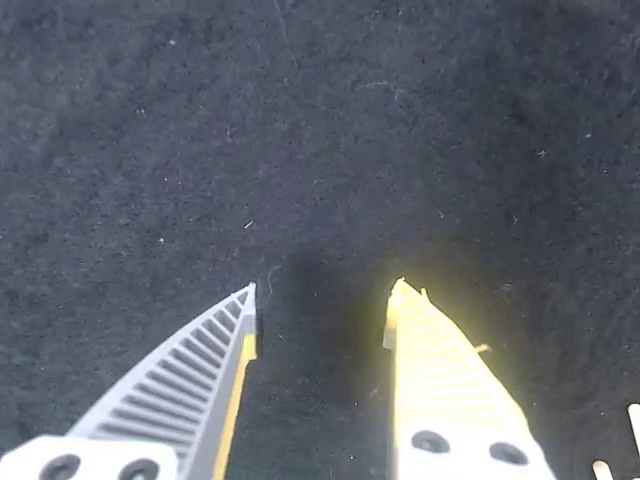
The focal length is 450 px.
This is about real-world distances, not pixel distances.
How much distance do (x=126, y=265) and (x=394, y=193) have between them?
0.278 feet

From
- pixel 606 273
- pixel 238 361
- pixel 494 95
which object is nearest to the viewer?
pixel 238 361

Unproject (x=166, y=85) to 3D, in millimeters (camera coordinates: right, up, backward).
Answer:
(-39, 40, -124)

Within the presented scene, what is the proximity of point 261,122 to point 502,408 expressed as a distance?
0.092 m

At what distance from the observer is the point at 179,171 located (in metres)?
0.132

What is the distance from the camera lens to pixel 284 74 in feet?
0.411

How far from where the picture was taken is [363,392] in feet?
0.523

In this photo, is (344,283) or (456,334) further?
(344,283)

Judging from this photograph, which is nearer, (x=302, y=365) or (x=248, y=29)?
(x=248, y=29)

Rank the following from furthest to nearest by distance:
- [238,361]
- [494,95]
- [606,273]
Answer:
[606,273] → [494,95] → [238,361]

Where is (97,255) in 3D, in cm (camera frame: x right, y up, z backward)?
(-6.4, -0.7, -13.9)

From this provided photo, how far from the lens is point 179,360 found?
9.7 cm

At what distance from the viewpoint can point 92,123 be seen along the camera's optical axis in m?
0.126

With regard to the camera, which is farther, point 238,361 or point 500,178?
point 500,178

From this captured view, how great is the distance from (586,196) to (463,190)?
0.131ft

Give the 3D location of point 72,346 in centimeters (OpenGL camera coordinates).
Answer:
(-7.6, -3.6, -14.8)

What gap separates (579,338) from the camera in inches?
6.26

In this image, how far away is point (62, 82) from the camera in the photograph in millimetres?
123

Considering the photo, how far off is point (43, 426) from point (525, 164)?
180mm

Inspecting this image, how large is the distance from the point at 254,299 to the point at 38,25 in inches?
3.57

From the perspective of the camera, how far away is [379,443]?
16.6 cm

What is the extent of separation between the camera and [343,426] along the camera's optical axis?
0.163 m

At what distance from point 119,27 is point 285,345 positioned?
0.105 metres
